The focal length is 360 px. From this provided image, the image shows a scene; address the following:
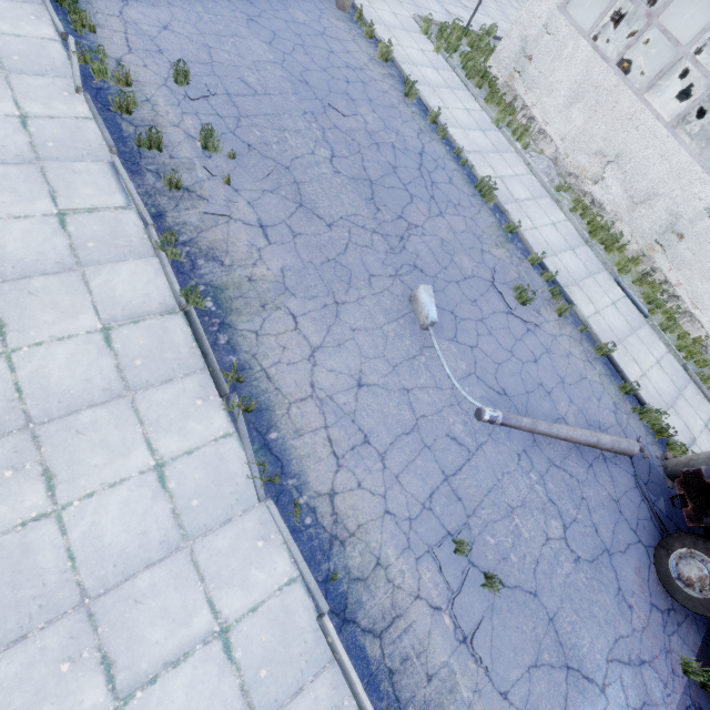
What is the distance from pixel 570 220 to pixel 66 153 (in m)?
13.1

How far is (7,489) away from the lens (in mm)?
3754

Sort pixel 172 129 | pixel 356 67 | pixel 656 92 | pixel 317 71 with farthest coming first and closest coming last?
1. pixel 656 92
2. pixel 356 67
3. pixel 317 71
4. pixel 172 129

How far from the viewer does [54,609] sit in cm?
353

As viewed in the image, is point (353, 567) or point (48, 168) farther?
point (48, 168)

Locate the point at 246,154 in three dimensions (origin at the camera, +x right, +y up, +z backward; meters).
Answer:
(-2.17, 4.01, -7.11)

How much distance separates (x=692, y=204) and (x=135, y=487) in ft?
50.0

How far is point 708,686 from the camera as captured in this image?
19.6ft

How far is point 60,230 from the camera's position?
201 inches

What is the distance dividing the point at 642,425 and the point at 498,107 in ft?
39.1

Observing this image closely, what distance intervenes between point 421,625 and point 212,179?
791 centimetres

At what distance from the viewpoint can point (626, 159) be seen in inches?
446

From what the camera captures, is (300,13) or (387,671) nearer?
(387,671)

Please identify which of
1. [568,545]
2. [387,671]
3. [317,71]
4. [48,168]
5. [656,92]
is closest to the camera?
[387,671]

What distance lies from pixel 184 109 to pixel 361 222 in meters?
4.09

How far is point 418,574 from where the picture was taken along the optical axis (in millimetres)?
5031

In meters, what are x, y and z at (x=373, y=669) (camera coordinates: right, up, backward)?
(0.22, -3.85, -4.34)

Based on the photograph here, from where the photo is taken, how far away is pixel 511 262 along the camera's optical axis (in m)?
9.26

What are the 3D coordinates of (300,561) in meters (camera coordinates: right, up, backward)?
(-0.68, -2.56, -4.40)

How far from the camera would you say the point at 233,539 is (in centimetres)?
435

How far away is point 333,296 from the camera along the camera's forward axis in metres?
6.51

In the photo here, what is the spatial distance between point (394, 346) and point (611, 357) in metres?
6.29
